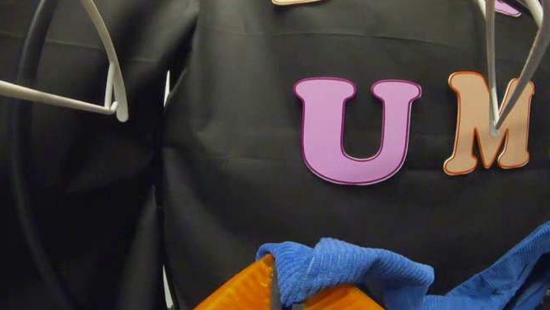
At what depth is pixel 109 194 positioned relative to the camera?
0.45m

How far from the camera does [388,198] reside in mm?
595

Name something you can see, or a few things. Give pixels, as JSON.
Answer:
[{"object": "blue garment", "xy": [354, 265]}, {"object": "white hanger", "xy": [98, 24]}]

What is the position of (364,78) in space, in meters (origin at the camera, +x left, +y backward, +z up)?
(-0.211, -0.586, 0.201)

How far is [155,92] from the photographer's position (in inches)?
21.79

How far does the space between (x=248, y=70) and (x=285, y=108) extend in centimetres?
13.8

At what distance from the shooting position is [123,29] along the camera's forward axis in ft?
1.33

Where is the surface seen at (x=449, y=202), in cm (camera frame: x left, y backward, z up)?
(-43.3, -56.5, -14.7)

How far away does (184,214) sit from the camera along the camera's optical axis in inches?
24.50

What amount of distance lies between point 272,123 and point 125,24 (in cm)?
41.0

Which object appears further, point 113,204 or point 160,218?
point 160,218

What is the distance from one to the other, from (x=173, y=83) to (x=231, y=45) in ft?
0.59

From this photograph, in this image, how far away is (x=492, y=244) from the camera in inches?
21.73

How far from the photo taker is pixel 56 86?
0.941 feet

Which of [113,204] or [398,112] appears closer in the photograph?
[113,204]

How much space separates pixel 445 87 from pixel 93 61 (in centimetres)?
74.8

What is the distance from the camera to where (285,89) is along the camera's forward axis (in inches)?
24.30

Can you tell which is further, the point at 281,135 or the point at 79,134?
the point at 281,135
